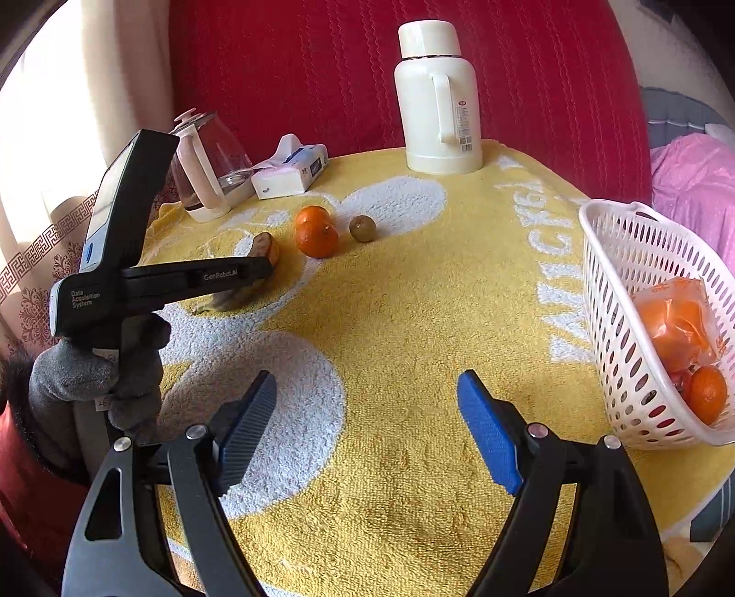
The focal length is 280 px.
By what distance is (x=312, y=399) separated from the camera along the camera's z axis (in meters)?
0.160

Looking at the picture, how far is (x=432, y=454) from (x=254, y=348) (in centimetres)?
14.5

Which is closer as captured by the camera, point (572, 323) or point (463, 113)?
point (572, 323)

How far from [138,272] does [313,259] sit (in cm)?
17.9

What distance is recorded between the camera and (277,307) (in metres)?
0.228

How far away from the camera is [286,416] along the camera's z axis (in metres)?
0.155

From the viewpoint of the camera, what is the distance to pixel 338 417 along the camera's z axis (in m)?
0.148

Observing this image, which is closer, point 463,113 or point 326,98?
point 463,113

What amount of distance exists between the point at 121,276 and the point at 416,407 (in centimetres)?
16.6

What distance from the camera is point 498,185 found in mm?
318

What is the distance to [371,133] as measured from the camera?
0.721m

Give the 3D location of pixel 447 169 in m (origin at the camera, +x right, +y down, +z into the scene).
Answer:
(0.122, -0.192, 0.367)

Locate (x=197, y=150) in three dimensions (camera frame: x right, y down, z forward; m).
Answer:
(-0.255, -0.232, 0.333)

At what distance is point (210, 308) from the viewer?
0.242m

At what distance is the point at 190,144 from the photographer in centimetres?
30.7

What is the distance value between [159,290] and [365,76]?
83.9cm
